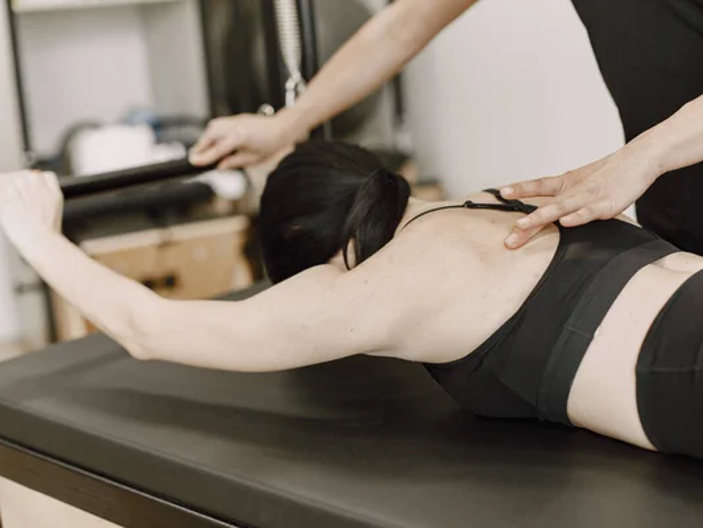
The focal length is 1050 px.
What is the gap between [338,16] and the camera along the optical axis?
364 centimetres

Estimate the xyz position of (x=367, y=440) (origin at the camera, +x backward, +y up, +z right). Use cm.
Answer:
(-148, -25, 2)

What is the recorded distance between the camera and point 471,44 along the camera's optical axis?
359 centimetres

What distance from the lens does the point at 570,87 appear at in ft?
10.8

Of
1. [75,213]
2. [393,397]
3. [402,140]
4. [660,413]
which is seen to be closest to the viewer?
[660,413]

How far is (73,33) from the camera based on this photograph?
13.4 ft

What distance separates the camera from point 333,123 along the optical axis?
3744 millimetres

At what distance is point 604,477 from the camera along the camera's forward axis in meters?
1.29

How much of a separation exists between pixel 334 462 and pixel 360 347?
17 cm

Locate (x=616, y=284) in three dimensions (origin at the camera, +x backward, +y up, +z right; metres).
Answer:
(-1.35, -0.03, 0.34)

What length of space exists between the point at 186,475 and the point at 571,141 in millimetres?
2223

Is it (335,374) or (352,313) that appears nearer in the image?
(352,313)

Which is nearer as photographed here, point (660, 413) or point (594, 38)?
point (660, 413)

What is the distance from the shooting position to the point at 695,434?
1278 millimetres

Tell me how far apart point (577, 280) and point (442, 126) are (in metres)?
2.49

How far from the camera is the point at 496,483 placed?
4.25ft

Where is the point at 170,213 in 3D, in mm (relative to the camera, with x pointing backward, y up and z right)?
(-3615, 174, -619)

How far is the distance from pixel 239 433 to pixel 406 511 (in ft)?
1.22

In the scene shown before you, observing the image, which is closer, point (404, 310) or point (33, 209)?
point (404, 310)

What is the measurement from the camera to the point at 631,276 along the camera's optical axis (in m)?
1.35

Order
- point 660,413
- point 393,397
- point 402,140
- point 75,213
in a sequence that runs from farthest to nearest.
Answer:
point 402,140 → point 75,213 → point 393,397 → point 660,413

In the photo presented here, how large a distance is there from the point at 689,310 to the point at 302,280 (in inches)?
19.5

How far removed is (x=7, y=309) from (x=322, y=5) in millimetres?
1574
